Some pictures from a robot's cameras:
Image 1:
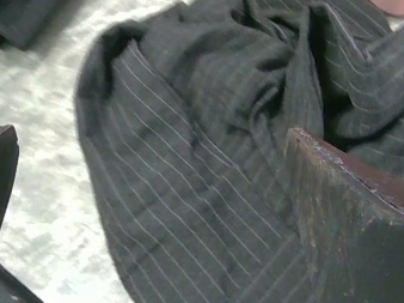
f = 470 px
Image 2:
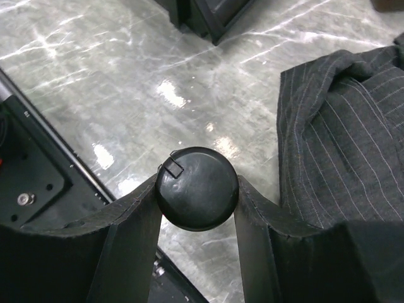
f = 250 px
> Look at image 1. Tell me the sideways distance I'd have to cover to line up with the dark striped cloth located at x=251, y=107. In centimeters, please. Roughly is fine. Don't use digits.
right: seven centimetres
